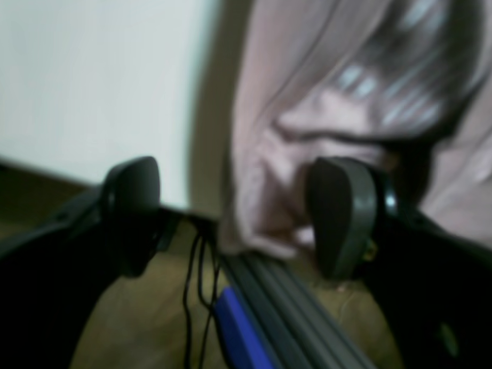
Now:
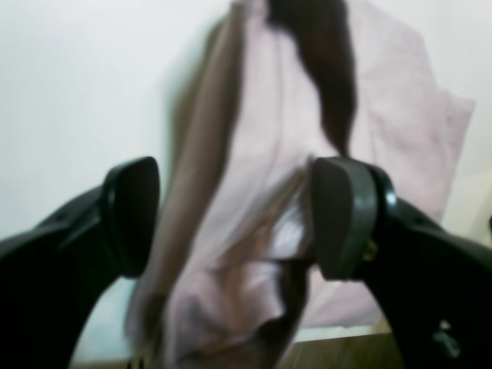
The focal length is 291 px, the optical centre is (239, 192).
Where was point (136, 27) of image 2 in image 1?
out of view
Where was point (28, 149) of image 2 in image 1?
out of view
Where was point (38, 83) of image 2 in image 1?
out of view
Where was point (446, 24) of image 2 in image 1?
out of view
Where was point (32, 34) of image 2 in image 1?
out of view
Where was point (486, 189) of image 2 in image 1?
out of view
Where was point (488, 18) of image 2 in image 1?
out of view
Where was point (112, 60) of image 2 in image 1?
out of view
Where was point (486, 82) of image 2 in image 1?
out of view
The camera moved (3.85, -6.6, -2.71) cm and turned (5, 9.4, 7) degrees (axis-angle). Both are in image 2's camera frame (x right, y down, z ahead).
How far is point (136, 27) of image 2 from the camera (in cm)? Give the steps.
Same point in image 1: out of view, so can't triangulate
Depth ≈ 11.5 cm
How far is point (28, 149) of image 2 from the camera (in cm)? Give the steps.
Same point in image 1: out of view, so can't triangulate
Depth ≈ 10.8 cm
